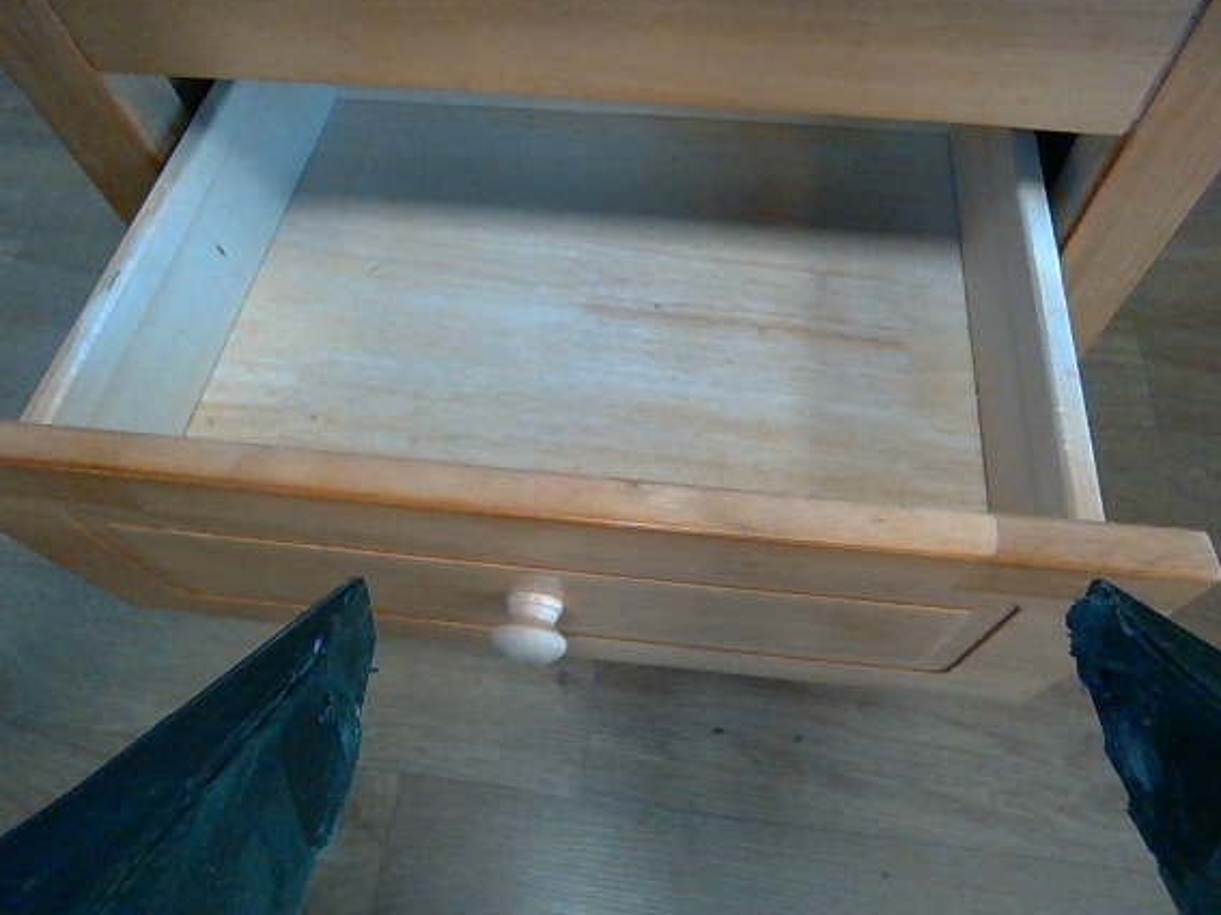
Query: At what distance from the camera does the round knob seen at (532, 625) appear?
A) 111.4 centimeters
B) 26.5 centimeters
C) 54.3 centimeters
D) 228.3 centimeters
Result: B
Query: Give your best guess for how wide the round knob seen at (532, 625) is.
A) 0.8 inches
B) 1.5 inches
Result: A
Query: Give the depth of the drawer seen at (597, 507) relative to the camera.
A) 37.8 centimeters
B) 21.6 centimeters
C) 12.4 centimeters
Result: B
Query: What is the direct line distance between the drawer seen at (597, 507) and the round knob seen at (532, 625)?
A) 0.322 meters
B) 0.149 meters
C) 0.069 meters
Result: C
